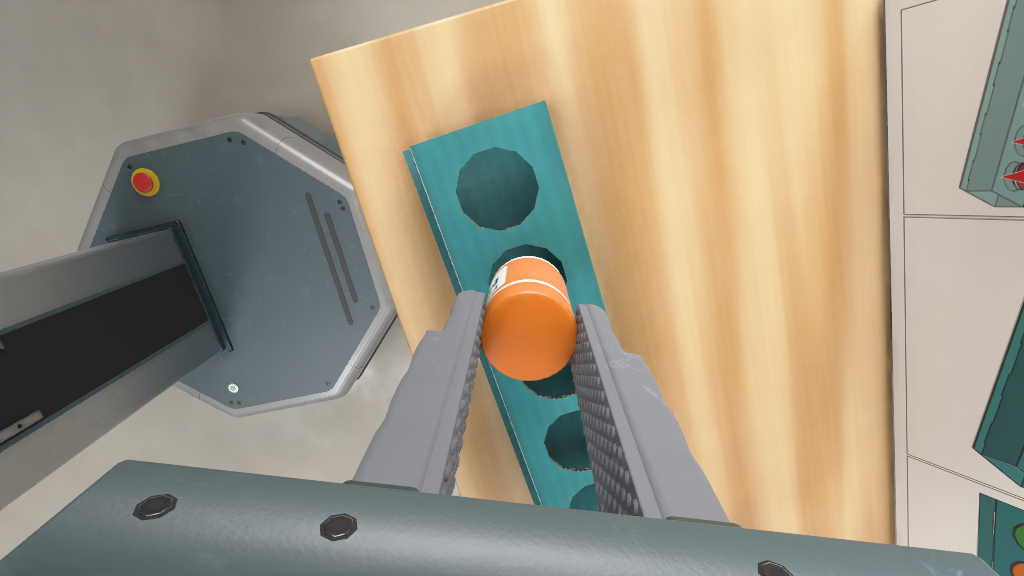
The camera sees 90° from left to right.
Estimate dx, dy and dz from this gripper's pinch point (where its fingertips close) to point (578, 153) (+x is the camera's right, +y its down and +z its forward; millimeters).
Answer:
(29, -88, 68)

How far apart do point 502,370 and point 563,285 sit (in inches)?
1.94

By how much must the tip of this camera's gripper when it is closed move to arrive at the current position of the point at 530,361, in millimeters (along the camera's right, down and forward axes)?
(1, 13, -13)

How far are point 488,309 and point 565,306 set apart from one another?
1.13 inches

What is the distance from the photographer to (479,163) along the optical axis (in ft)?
0.906

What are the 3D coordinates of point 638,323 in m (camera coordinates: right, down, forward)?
(0.075, 0.021, 0.304)

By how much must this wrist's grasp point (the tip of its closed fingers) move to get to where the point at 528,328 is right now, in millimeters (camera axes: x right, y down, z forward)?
(0, 0, -17)

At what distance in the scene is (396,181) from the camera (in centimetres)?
28.2

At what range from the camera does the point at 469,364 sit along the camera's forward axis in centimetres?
14.3

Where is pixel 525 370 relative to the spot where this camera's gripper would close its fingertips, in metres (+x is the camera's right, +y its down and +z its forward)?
(-0.001, 0.017, -0.012)

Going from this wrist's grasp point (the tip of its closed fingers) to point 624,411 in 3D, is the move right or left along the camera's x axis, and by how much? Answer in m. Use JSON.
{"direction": "right", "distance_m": 0.021}

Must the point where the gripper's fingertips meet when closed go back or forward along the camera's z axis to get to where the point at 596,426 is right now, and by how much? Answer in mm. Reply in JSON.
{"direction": "back", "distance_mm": 69}

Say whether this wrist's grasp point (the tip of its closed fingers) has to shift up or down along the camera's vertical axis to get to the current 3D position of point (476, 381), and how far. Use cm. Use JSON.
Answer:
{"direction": "down", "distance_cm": 4.3}

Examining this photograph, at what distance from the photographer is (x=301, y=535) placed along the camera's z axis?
65 millimetres

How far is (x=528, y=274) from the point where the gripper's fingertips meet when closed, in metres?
0.021

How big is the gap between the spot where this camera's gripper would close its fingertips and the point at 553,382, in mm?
117

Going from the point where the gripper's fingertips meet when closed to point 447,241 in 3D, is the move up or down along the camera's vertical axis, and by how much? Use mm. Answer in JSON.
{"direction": "up", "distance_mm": 38}

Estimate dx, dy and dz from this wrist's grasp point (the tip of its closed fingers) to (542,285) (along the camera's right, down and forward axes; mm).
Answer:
(5, -16, -12)

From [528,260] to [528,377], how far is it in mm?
58

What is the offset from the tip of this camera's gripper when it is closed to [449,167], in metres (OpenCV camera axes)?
(-0.036, -0.073, 0.036)
